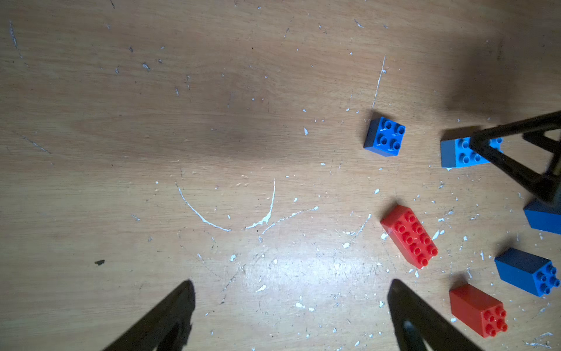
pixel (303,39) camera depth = 21.1 centimetres
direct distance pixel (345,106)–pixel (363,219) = 12.7 centimetres
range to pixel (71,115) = 17.9 centimetres
